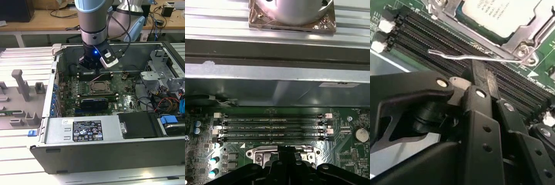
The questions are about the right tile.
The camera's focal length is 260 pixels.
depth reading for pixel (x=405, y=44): 21.1 centimetres
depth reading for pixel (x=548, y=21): 17.5 centimetres
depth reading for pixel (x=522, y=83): 21.3 centimetres
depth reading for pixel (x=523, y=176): 8.9 centimetres
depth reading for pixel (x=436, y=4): 18.2 centimetres
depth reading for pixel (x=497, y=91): 14.1 centimetres
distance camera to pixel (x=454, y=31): 19.9 centimetres
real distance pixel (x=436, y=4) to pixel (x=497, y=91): 8.3 centimetres
